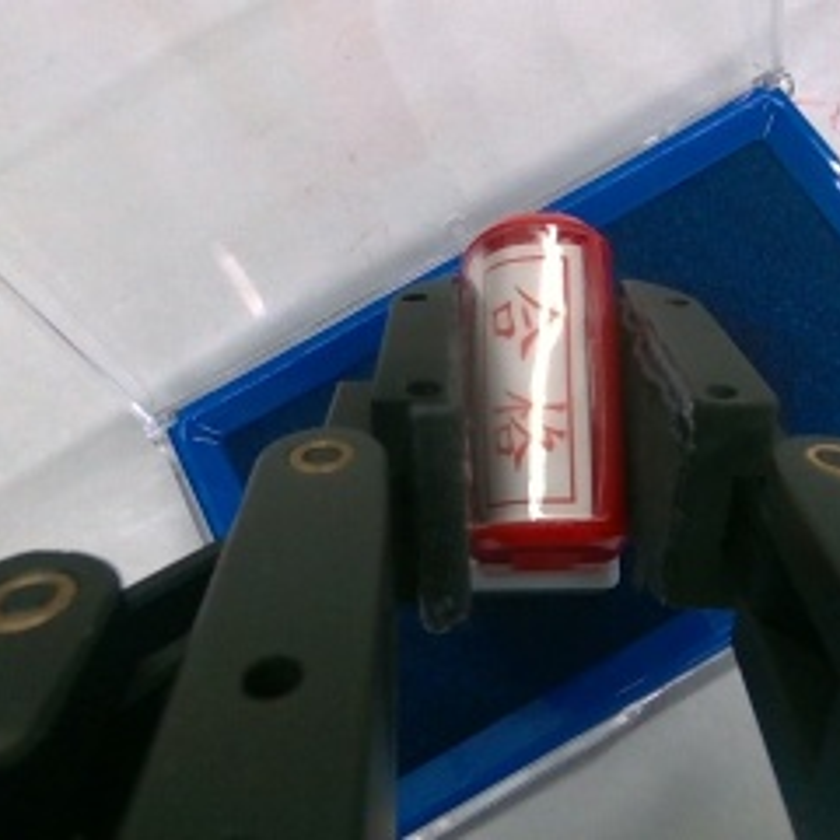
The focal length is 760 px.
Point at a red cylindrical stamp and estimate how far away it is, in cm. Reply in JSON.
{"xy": [533, 267], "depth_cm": 10.8}
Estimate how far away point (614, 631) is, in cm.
12.2
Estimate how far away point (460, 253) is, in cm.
16.0
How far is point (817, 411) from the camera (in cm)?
12.7
